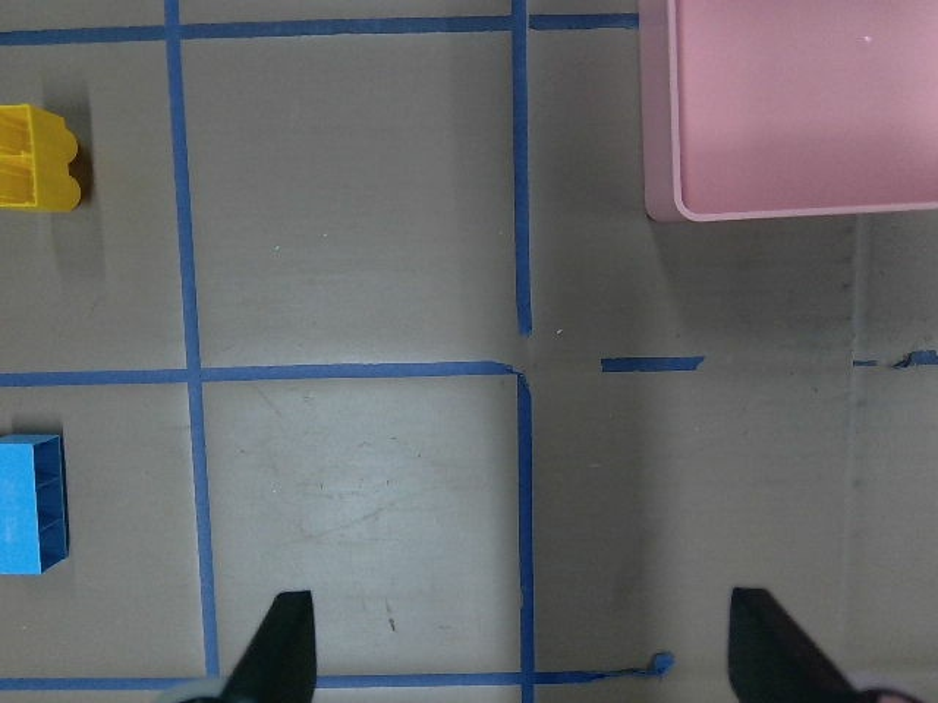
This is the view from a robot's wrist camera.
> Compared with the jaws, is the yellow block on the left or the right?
Left
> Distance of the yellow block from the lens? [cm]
~42.8 cm
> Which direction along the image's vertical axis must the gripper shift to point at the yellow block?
Up
